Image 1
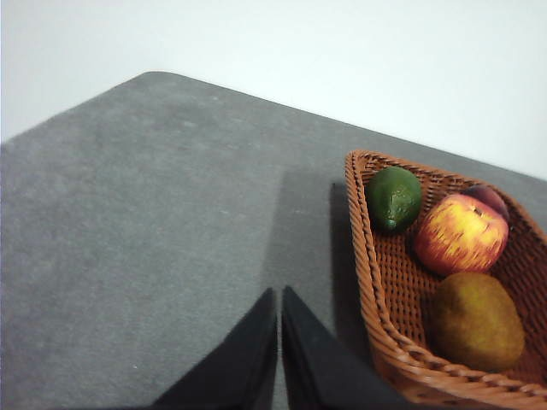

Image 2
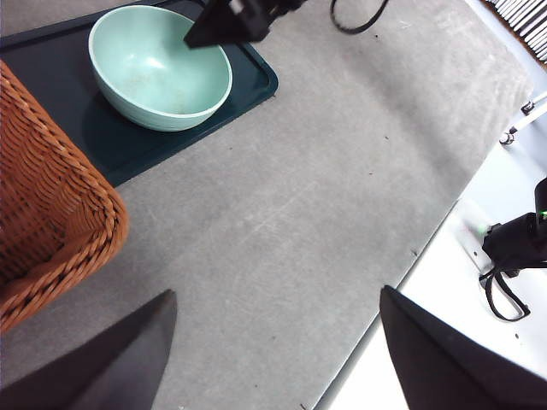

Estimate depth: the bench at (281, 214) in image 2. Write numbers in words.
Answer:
three hundred ninety-five millimetres
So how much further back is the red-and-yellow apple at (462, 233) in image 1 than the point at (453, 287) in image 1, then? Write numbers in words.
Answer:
forty-three millimetres
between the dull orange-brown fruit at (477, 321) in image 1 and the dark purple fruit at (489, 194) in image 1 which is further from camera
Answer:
the dark purple fruit
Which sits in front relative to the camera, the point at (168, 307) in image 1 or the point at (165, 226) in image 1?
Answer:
the point at (168, 307) in image 1
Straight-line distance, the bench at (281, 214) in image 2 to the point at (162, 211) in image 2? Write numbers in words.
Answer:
one hundred eighteen millimetres
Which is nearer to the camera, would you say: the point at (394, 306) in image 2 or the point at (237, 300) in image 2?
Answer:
the point at (394, 306) in image 2
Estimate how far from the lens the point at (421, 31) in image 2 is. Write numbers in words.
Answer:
six hundred ninety-three millimetres
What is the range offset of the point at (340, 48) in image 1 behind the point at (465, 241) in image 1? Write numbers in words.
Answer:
three hundred thirty-three millimetres
